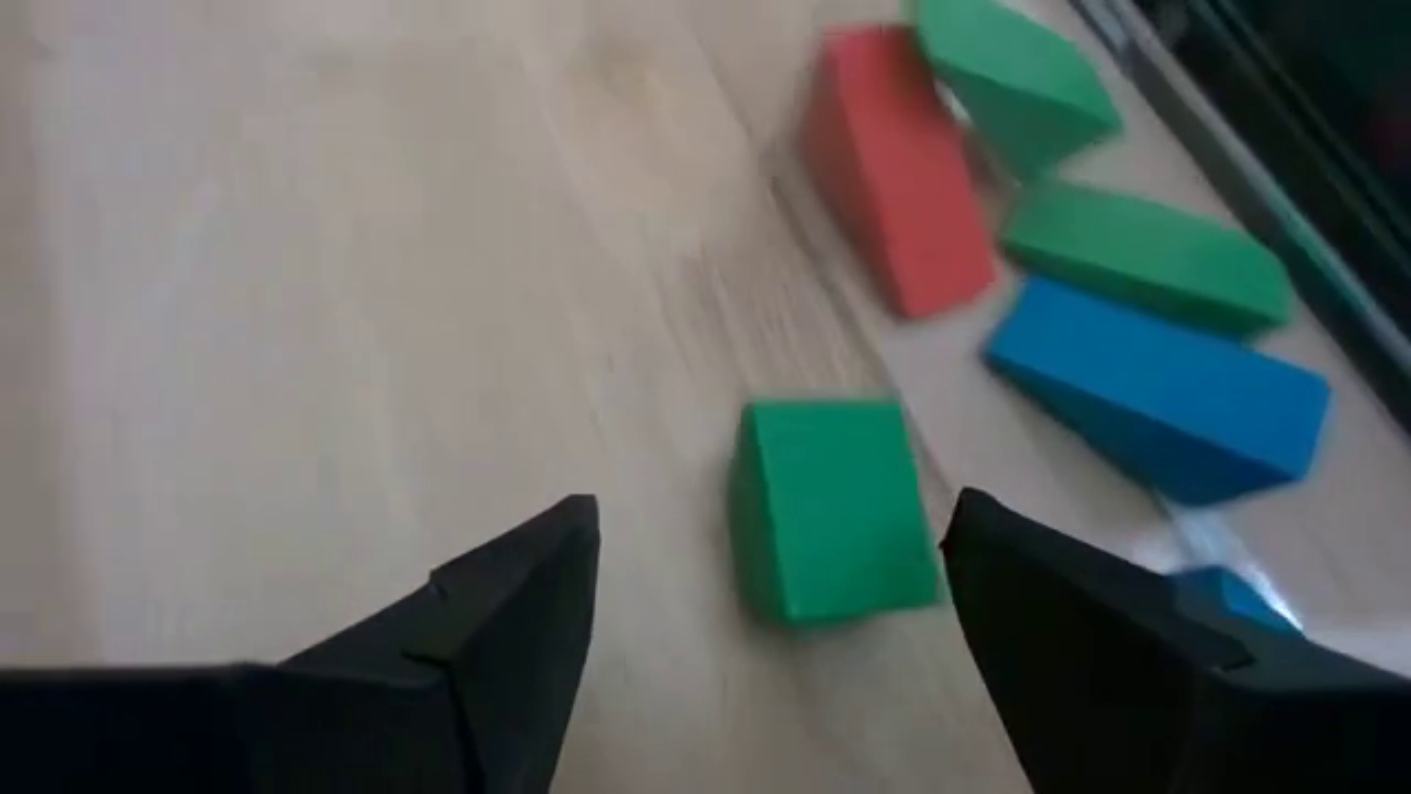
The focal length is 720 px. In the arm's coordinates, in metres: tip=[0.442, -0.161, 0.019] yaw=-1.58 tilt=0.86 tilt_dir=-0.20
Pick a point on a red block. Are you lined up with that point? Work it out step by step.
Red block: at (885, 155)
Going straight down, the gripper lands at: (767, 536)
Error right in the picture ≈ 0.029 m
Error up in the picture ≈ 0.087 m
Picture right, in the arm's axes = (cos(yaw), sin(yaw)) = (cos(-1.58), sin(-1.58)) = (-0.009, -1.000)
Picture up, in the arm's axes = (-sin(yaw), cos(yaw)) = (1.000, -0.009)
Move = error right · picture right + error up · picture up = 0.029 · (-0.009, -1.000) + 0.087 · (1.000, -0.009) = (0.087, -0.030) m
Target = tip + move = (0.442, -0.161) + (0.087, -0.030) = (0.529, -0.191) m
Distance to move = √(0.087² + (-0.030)²) = 0.092 m
Lined up (within 0.02 m)? 0.092 ≥ 0.02, so no
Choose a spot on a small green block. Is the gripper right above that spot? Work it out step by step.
Small green block: at (1017, 73)
Going straight down, the gripper lands at: (767, 536)
Error right in the picture ≈ 0.055 m
Error up in the picture ≈ 0.103 m
Picture right, in the arm's axes = (cos(yaw), sin(yaw)) = (cos(-1.58), sin(-1.58)) = (-0.009, -1.000)
Picture up, in the arm's axes = (-sin(yaw), cos(yaw)) = (1.000, -0.009)
Move = error right · picture right + error up · picture up = 0.055 · (-0.009, -1.000) + 0.103 · (1.000, -0.009) = (0.103, -0.056) m
Target = tip + move = (0.442, -0.161) + (0.103, -0.056) = (0.545, -0.217) m
Distance to move = √(0.103² + (-0.056)²) = 0.117 m
Lined up (within 0.02 m)? 0.117 ≥ 0.02, so no
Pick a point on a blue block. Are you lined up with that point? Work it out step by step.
Blue block: at (1198, 411)
Going straight down, the gripper lands at: (767, 536)
Error right in the picture ≈ 0.090 m
Error up in the picture ≈ 0.031 m
Picture right, in the arm's axes = (cos(yaw), sin(yaw)) = (cos(-1.58), sin(-1.58)) = (-0.009, -1.000)
Picture up, in the arm's axes = (-sin(yaw), cos(yaw)) = (1.000, -0.009)
Move = error right · picture right + error up · picture up = 0.090 · (-0.009, -1.000) + 0.031 · (1.000, -0.009) = (0.030, -0.090) m
Target = tip + move = (0.442, -0.161) + (0.030, -0.090) = (0.472, -0.251) m
Distance to move = √(0.030² + (-0.090)²) = 0.095 m
Lined up (within 0.02 m)? 0.095 ≥ 0.02, so no
